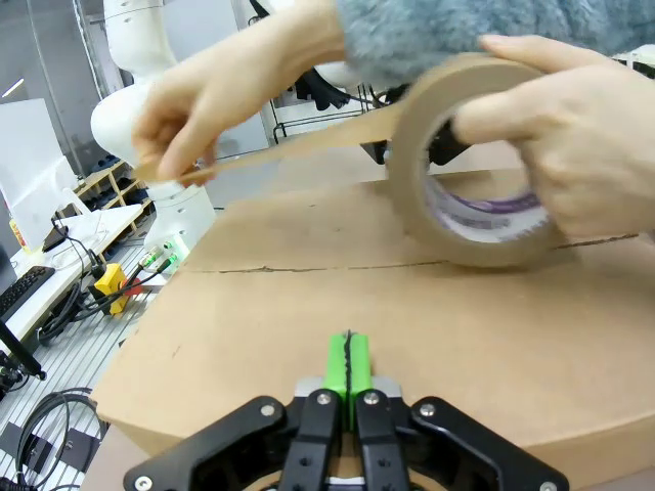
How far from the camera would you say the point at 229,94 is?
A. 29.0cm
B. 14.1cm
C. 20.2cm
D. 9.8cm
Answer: C. 20.2cm
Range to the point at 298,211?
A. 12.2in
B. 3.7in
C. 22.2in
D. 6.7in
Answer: A. 12.2in
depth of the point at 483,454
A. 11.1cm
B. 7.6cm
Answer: B. 7.6cm
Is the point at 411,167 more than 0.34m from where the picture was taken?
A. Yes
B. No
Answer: B. No
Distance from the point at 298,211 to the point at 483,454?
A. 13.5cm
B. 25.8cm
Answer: B. 25.8cm
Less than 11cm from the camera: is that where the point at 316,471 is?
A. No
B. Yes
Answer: B. Yes
